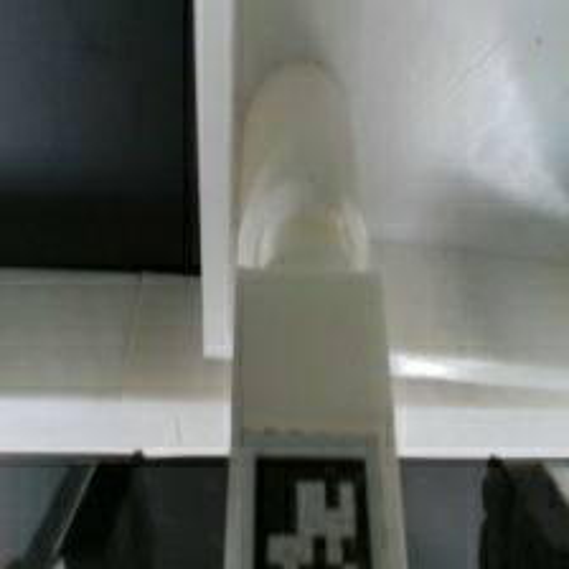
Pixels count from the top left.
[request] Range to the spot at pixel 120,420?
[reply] 130 millimeters
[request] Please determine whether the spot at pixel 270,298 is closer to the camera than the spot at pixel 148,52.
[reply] Yes
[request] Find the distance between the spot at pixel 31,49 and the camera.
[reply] 105 millimeters
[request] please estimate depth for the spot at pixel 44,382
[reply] 126 millimeters
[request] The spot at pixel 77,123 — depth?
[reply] 115 millimeters
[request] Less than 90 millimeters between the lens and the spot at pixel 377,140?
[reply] No
